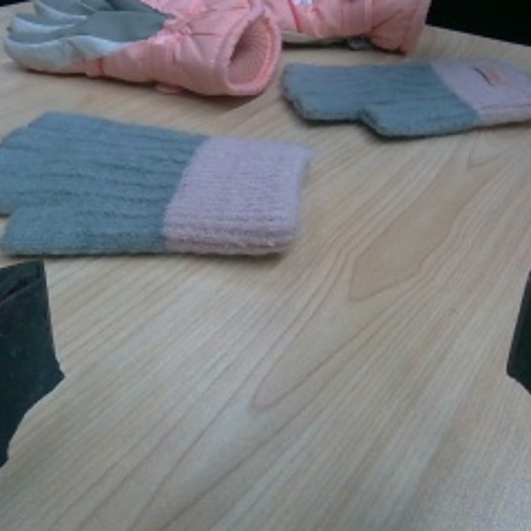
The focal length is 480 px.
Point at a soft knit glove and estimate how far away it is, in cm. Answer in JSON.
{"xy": [195, 45], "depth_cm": 28.5}
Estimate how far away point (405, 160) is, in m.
0.26
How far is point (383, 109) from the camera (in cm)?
27.8
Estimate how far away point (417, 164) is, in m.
0.25
